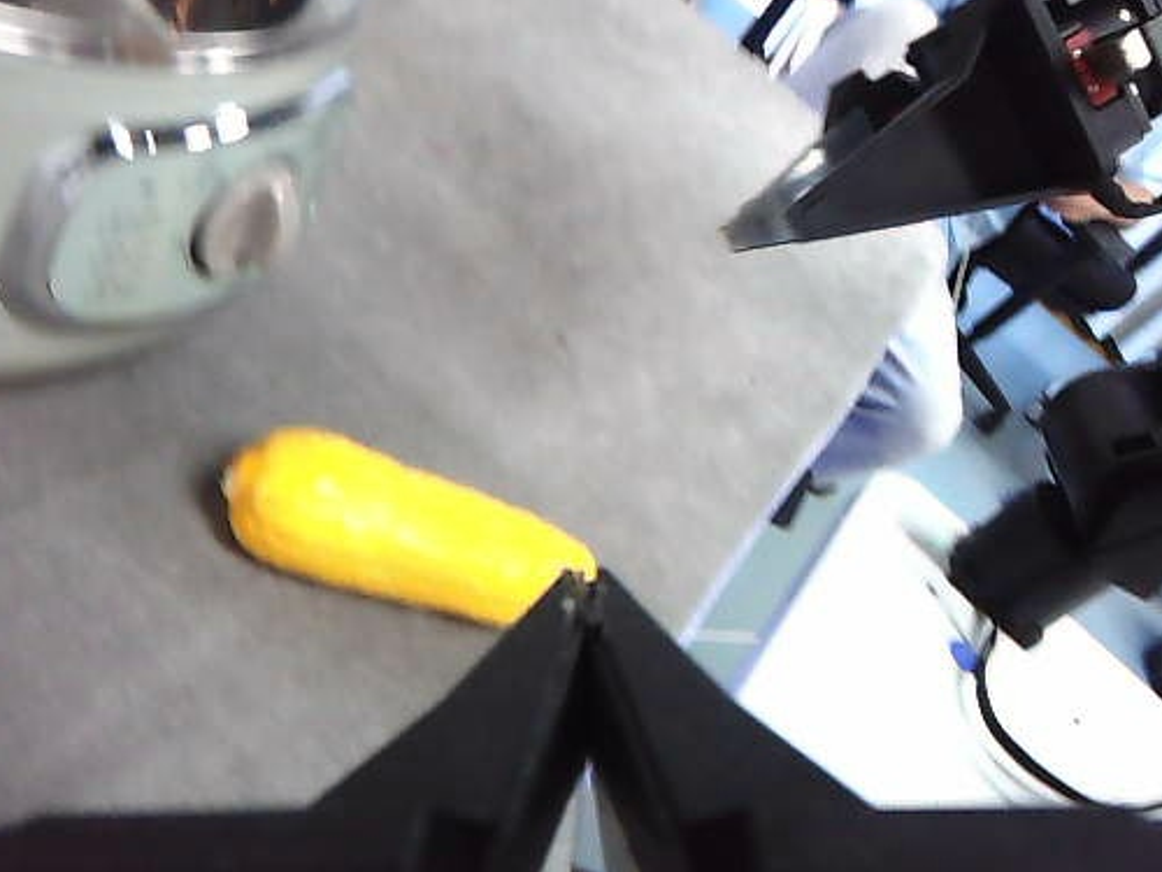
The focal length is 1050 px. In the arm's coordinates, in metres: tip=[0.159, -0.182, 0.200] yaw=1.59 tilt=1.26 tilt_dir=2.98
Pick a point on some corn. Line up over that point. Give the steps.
Corn: pixel (407, 531)
Where the gripper would land: below the picture
Gap right in the picture ≈ 0.022 m
Gap up in the picture ≈ 0.146 m
Picture right, in the arm's axes = (cos(yaw), sin(yaw)) = (cos(1.59), sin(1.59)) = (-0.019, 1.000)
Picture up, in the arm's axes = (-sin(yaw), cos(yaw)) = (-1.000, -0.019)
Move = gap right × picture right + gap up × picture up = 0.022 × (-0.019, 1.000) + 0.146 × (-1.000, -0.019) = (-0.146, 0.019) m
Target = tip + move = (0.159, -0.182) + (-0.146, 0.019) = (0.013, -0.163) m
Distance to move = √((-0.146)² + 0.019²) = 0.147 m
Lined up before moving (within 0.02 m)? 0.147 ≥ 0.02, so no
